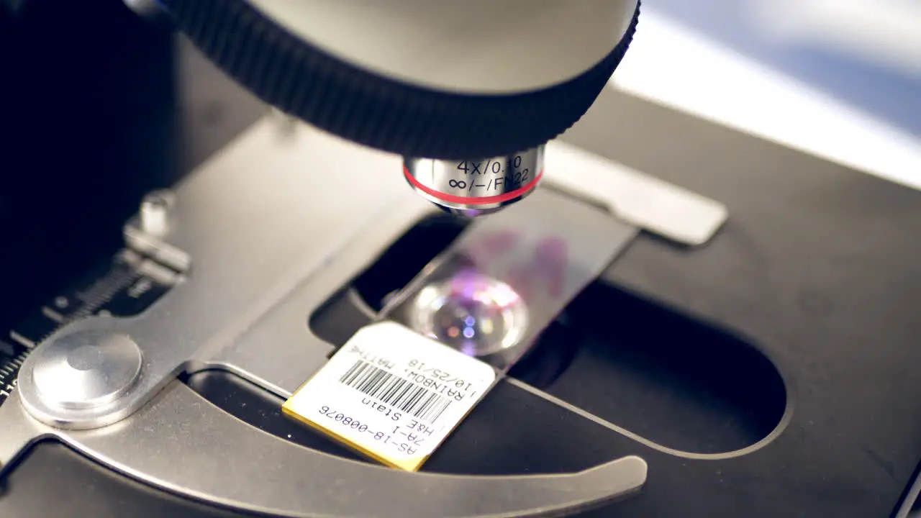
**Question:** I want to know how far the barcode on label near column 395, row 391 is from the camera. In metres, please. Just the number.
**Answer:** 0.286

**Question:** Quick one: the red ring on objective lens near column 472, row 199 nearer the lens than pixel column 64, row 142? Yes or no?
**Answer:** Yes.

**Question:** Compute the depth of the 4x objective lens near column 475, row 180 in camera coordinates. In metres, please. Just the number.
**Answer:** 0.257

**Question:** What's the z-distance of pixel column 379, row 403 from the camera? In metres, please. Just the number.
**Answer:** 0.284

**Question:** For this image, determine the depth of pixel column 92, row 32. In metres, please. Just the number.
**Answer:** 0.320

